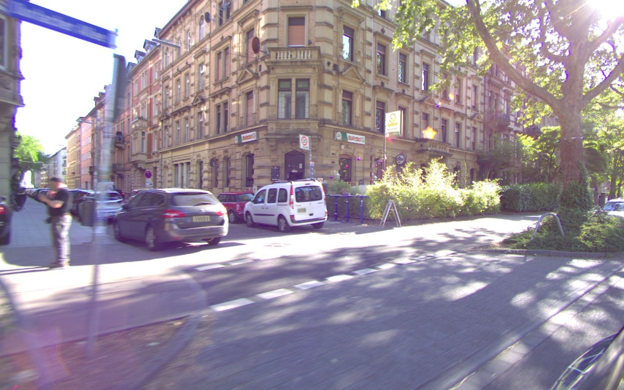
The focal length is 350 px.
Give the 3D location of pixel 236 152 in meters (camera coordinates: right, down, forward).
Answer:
(-5.00, -2.73, 22.99)

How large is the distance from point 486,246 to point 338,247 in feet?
14.2

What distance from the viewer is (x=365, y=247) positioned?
8613mm

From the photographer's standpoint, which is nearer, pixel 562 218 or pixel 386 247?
pixel 386 247

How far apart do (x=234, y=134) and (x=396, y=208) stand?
12.9 metres

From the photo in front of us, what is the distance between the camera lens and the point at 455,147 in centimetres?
3016

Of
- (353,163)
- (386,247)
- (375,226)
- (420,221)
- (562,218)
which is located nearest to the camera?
(386,247)

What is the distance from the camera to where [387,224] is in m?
14.5

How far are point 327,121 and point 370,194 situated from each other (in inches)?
239

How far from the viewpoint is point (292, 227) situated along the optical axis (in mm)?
14164

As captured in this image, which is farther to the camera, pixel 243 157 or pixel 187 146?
pixel 187 146

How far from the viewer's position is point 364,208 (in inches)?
625

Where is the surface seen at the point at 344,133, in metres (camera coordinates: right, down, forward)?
(1.88, -3.53, 20.90)

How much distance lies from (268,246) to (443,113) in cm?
2505

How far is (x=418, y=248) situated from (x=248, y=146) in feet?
49.9

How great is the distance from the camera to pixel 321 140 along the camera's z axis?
791 inches

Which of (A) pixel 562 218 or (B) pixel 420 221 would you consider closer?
(A) pixel 562 218

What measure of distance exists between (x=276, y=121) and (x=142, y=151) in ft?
83.1

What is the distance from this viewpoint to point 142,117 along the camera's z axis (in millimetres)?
38954

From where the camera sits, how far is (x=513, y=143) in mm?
32527

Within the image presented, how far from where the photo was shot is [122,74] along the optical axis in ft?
9.87

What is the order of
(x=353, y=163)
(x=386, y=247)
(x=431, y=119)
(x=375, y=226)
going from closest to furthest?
(x=386, y=247) → (x=375, y=226) → (x=353, y=163) → (x=431, y=119)

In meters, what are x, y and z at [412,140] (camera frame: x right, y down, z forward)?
(7.41, -3.85, 26.16)
